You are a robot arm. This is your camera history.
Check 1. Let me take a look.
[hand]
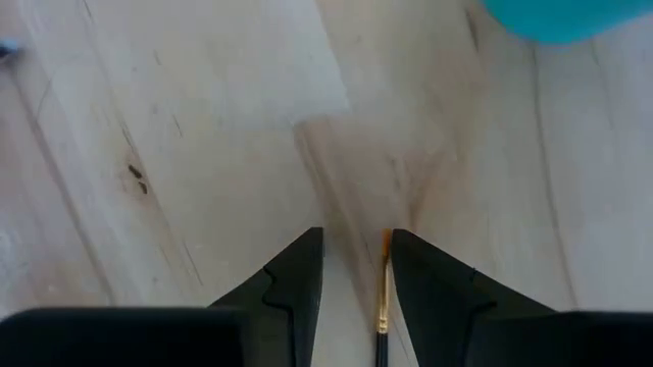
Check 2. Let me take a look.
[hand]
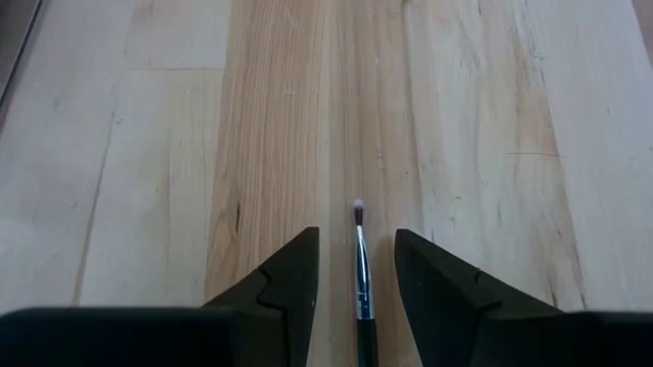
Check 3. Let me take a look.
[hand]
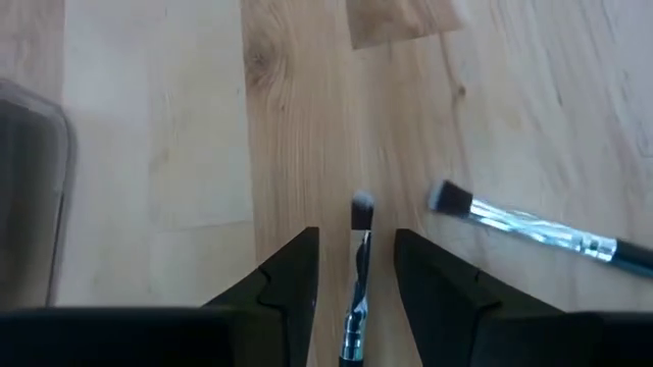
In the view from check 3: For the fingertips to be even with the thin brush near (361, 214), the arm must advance 0.5 cm.
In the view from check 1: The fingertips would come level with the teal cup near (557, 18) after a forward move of 0.8 cm.
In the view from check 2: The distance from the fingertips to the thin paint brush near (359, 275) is 1.4 cm.
